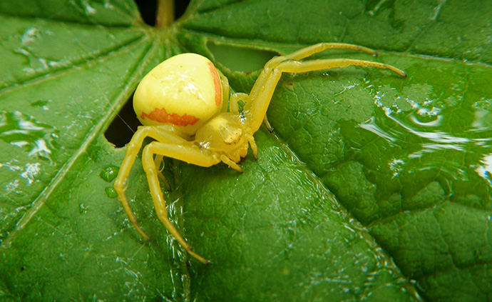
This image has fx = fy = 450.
the yellow crab spider at 206,118 depth from viewpoint (centimeters) = 3.3
